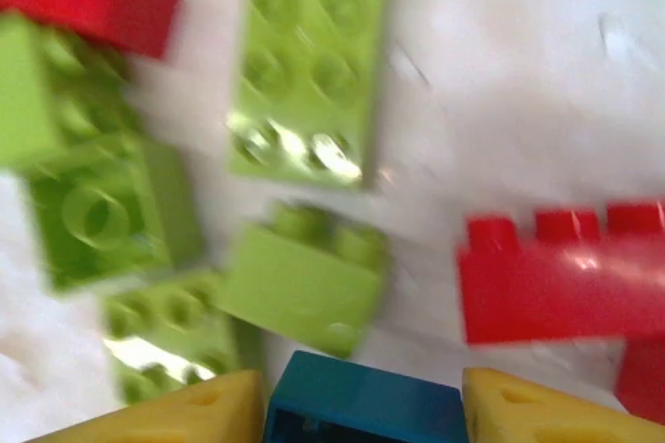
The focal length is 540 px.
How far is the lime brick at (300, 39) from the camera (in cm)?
12.2
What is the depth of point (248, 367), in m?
0.129
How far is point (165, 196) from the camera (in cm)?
12.9
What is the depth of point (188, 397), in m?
0.079
